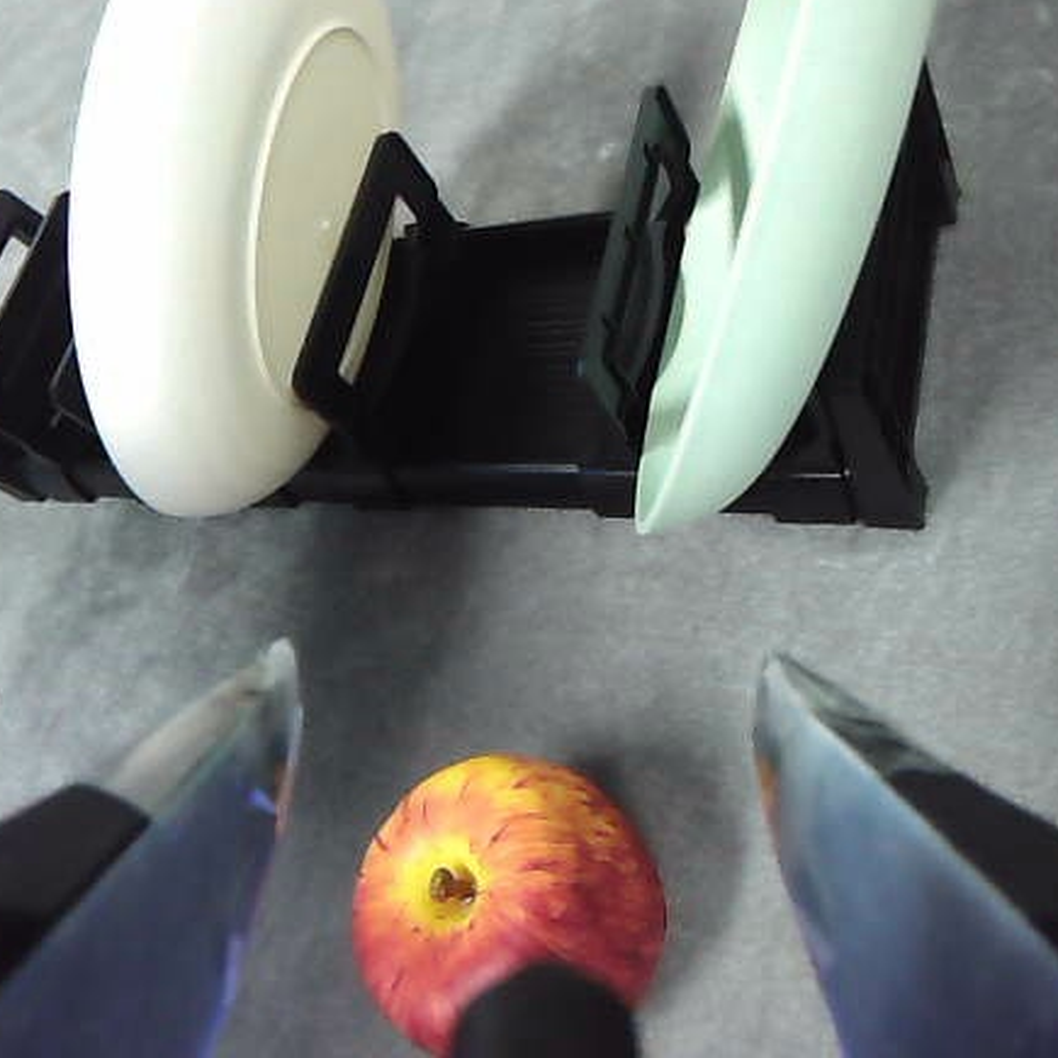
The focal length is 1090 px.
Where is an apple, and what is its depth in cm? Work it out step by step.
Pixel: (504, 869)
Opposite edges: (353, 933), (650, 857)
Apparent size = √((650 - 353)² + (933 - 857)²) = 307 px
True size ≈ 7.4 cm
Distance = focal length × true size / apparent size = 1090 × 7.4 / 307 = 26.3 cm
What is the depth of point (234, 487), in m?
0.33
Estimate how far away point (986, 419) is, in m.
0.31
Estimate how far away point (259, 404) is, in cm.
31.7
